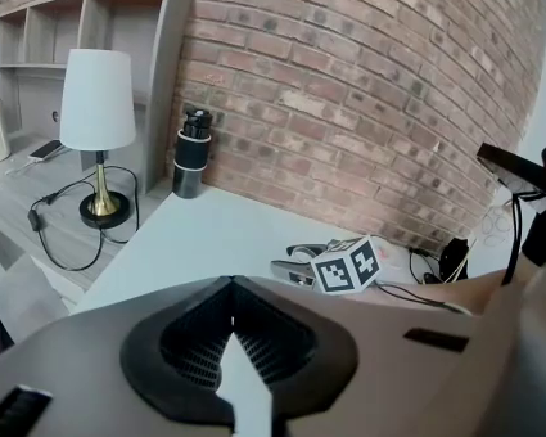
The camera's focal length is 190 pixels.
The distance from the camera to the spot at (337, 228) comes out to 73.2 centimeters.
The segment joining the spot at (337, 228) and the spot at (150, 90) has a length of 72.9 centimeters.
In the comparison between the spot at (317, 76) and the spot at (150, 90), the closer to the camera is the spot at (150, 90).
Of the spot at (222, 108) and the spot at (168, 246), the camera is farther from the spot at (222, 108).
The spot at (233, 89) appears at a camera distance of 45.0 centimeters.
